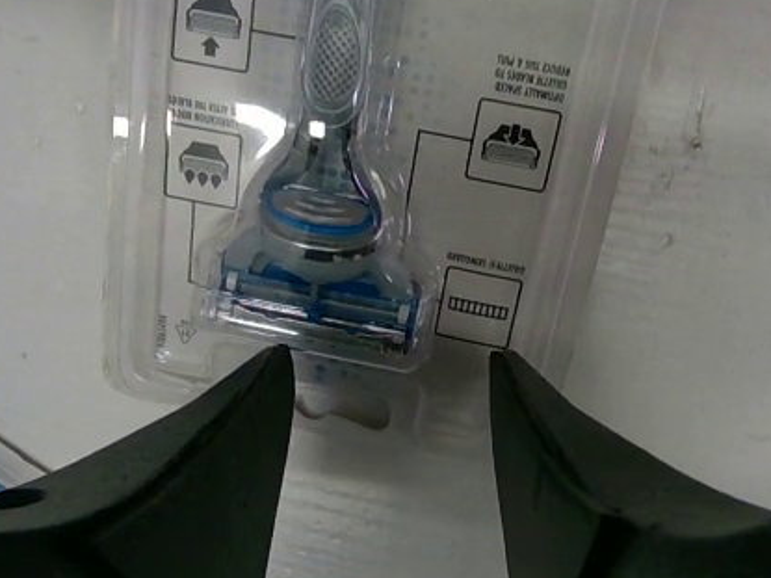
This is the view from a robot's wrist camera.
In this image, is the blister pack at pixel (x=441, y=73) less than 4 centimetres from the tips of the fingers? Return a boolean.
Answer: False
